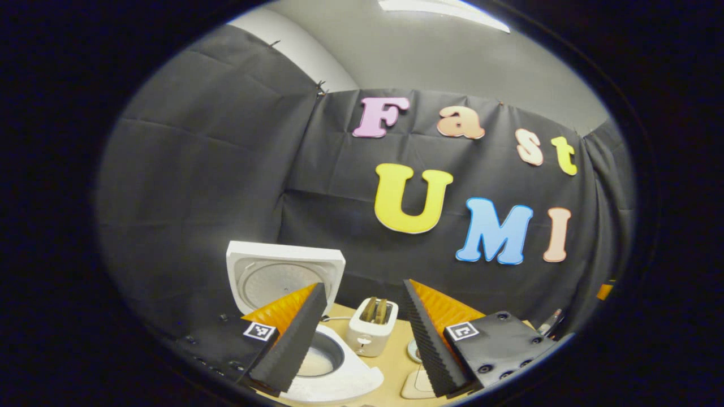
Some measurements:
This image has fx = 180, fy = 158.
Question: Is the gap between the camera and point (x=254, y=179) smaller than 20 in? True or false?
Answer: false

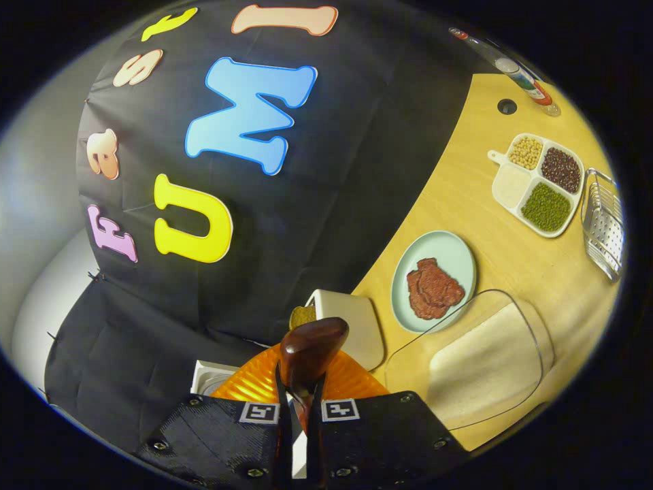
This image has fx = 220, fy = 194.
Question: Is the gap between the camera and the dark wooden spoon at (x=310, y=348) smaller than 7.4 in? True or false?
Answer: true

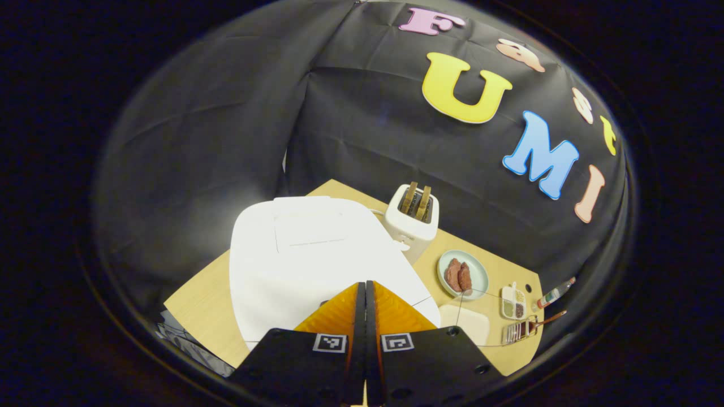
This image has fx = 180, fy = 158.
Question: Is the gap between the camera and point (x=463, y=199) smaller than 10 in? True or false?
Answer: false

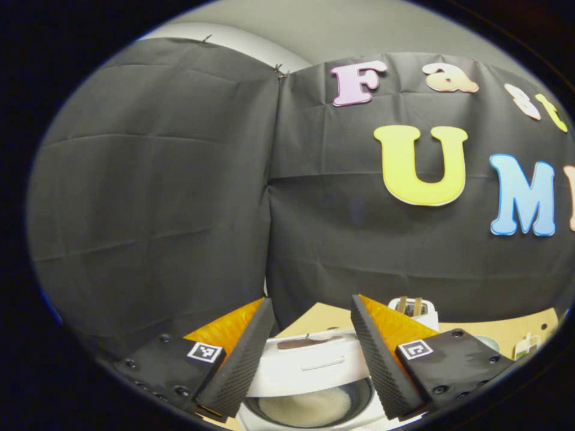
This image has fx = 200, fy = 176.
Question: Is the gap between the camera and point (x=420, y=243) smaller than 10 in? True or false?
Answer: false

